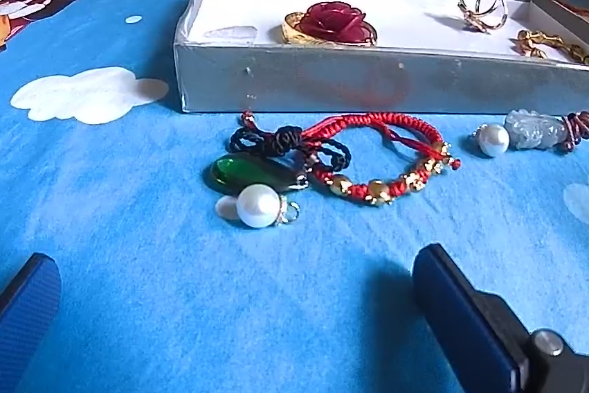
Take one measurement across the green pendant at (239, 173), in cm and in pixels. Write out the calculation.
Physical span ≈ 3.3 cm
Endpoints: (204, 175), (295, 171)
Span in pixels = √((295 − 204)² + (175 − 171)²) = 91 px
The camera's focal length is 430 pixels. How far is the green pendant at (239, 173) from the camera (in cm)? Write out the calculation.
Depth = focal length × physical span ÷ span in pixels = 430 × 3.3 ÷ 91 = 15.6 cm
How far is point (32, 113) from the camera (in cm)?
19.9
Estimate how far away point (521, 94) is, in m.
0.178
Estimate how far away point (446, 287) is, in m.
0.087
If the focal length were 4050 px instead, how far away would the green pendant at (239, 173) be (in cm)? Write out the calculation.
Depth = focal length × physical span ÷ span in pixels = 4050 × 3.3 ÷ 91 = 146.9 cm
